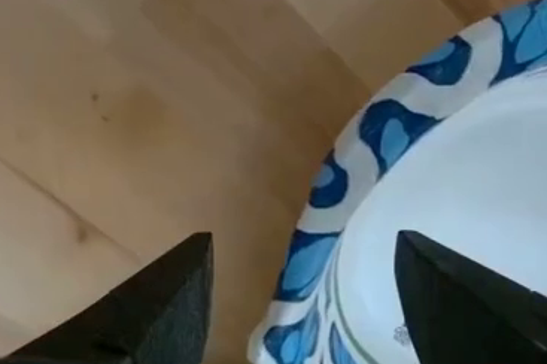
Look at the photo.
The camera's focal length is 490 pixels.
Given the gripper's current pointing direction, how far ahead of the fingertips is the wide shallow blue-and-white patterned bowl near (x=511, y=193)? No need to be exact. Something like 0.06 m.
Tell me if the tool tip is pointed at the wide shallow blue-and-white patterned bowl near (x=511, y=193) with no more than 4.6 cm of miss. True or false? false
